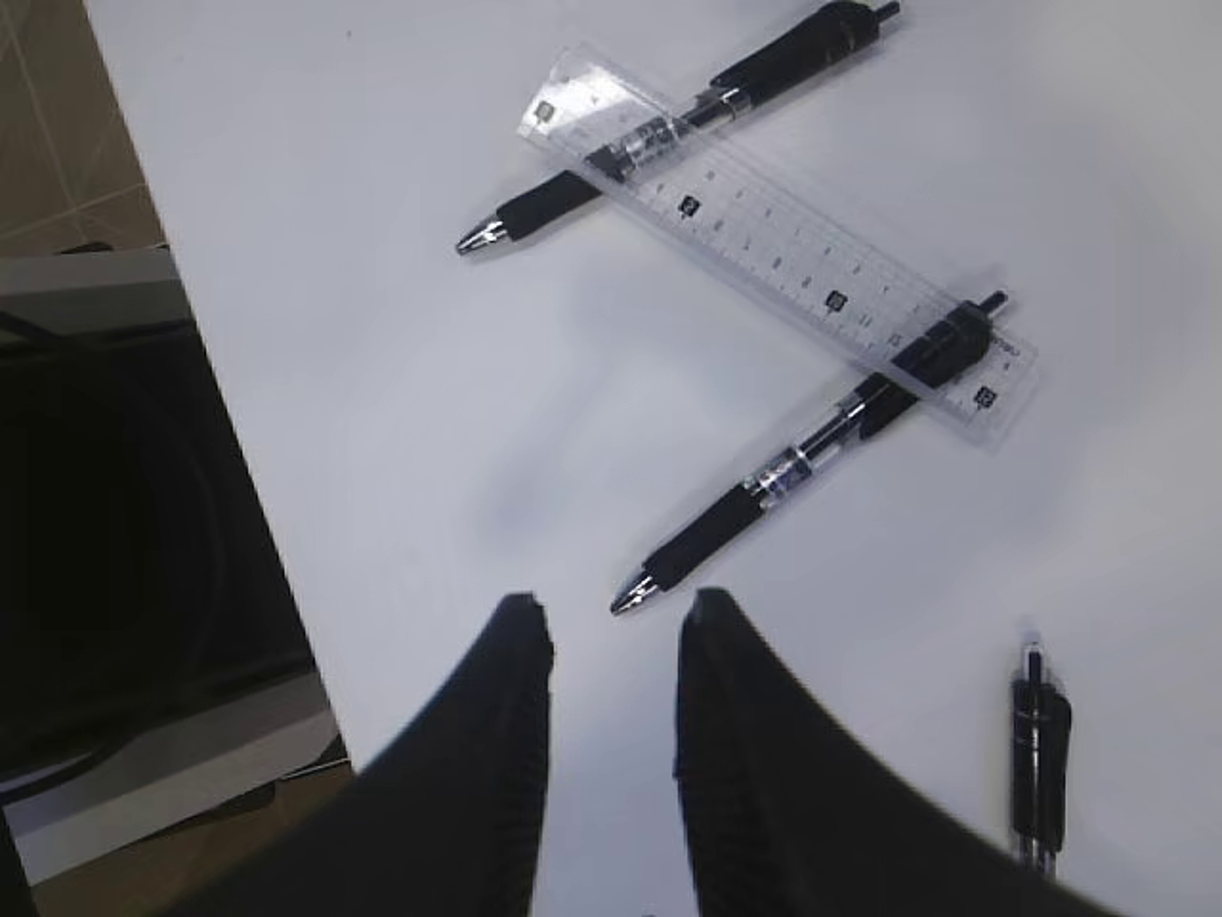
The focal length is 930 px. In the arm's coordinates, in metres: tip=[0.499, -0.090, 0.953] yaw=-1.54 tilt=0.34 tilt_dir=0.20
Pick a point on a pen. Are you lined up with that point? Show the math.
Pen: at (524, 214)
Where the gripper would land: (626, 456)
Offset right in the image ≈ -0.031 m
Offset up in the image ≈ 0.073 m
Image right, in the arm's axes = (cos(yaw), sin(yaw)) = (cos(-1.54), sin(-1.54)) = (0.031, -1.000)
Image up, in the arm's axes = (-sin(yaw), cos(yaw)) = (1.000, 0.031)
Move = offset right × image right + offset up × image up = -0.031 × (0.031, -1.000) + 0.073 × (1.000, 0.031) = (0.072, 0.033) m
Goal = tip + move = (0.499, -0.090) + (0.072, 0.033) = (0.571, -0.057) m
Distance to move = √(0.072² + 0.033²) = 0.079 m
Lined up (within 0.02 m)? 0.079 ≥ 0.02, so no
